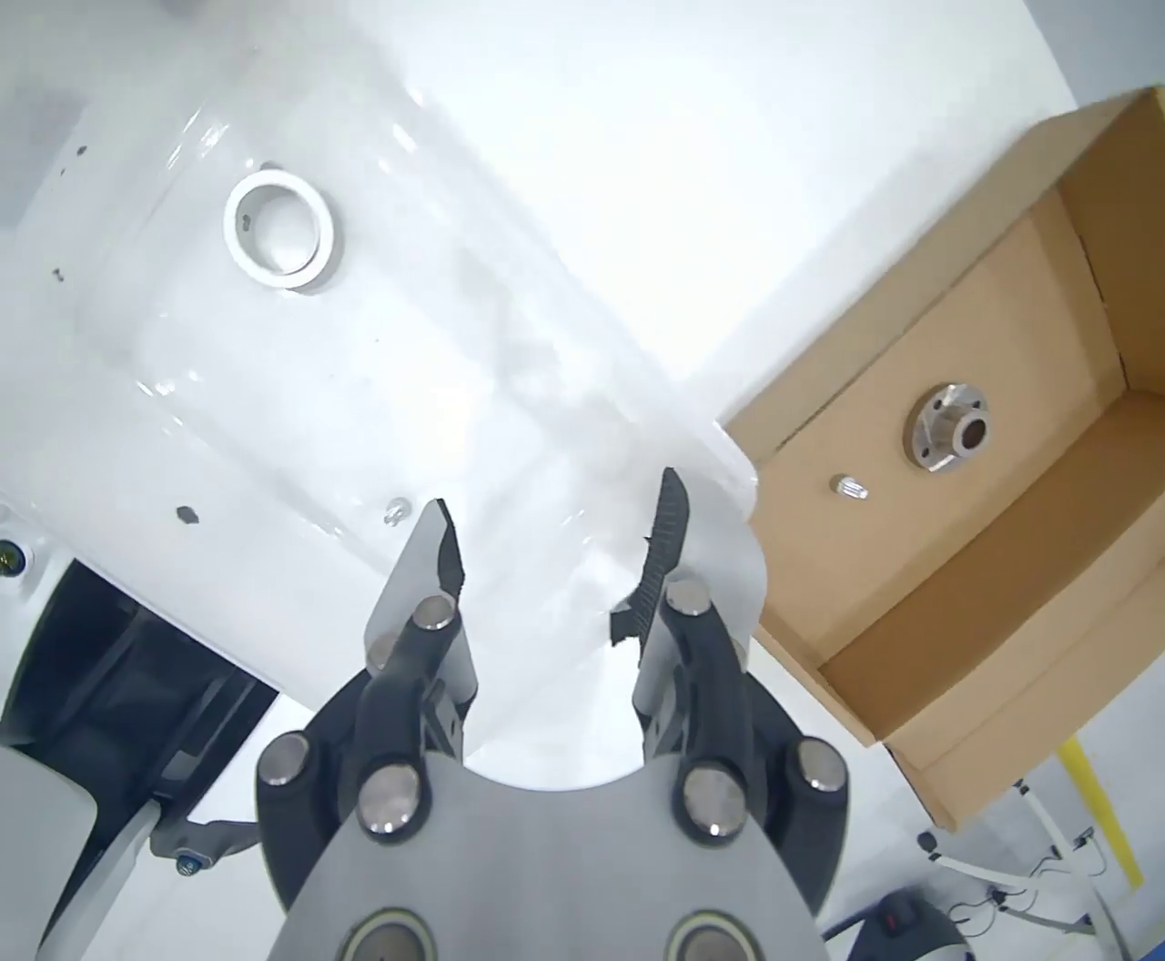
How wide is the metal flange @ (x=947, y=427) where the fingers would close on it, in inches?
Something like 2.1 in.
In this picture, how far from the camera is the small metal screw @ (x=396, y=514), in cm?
Close to 26.3 cm.
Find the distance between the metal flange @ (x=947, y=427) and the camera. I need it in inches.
It's 10.2 in away.
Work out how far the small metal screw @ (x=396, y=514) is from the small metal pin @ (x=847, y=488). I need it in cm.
Approximately 28.6 cm.
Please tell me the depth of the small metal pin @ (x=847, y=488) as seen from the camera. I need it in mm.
The small metal pin @ (x=847, y=488) sits about 281 mm away.
